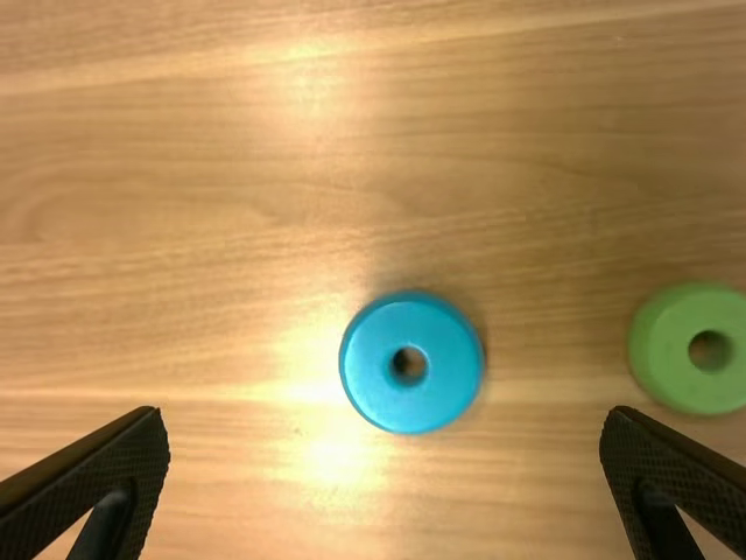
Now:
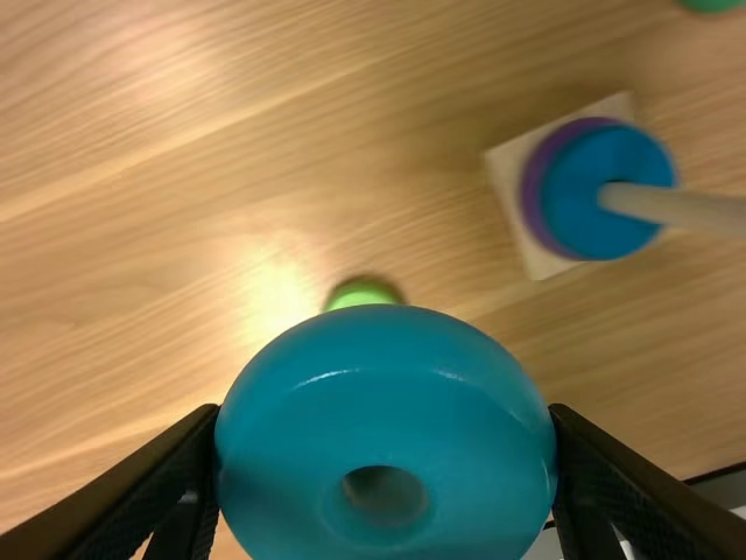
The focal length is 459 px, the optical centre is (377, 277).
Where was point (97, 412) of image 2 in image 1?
[249, 351]
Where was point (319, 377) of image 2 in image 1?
moved
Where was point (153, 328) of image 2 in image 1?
[378, 259]
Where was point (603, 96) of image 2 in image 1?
out of view
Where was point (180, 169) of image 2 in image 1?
[510, 60]
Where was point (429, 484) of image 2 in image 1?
moved
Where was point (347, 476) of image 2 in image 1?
moved
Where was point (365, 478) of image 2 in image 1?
moved
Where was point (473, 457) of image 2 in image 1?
moved
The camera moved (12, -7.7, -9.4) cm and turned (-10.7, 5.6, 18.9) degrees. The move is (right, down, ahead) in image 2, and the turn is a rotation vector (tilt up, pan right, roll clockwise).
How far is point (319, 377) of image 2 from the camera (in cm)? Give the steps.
In image 1: it moved, so can't triangulate
Depth by eye ~ 7.2 cm
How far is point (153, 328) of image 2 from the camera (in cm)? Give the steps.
In image 1: (378, 259)
Lens distortion: small
Without the rotation = (378, 259) rotated by (10.7, -5.6, -18.9) degrees = (313, 181)
Disparity in x = 313 - 153 = 160 px
Pixels from centre = 313 - 377 = -64 px
Depth = (focal length * move right - pixels from centre * move ahead) / disparity = (459 * 12 - (-64) * (-9.4)) / 160 = (5508 - 601.6) / 160 = 4906.4 / 160 = 30.7 cm
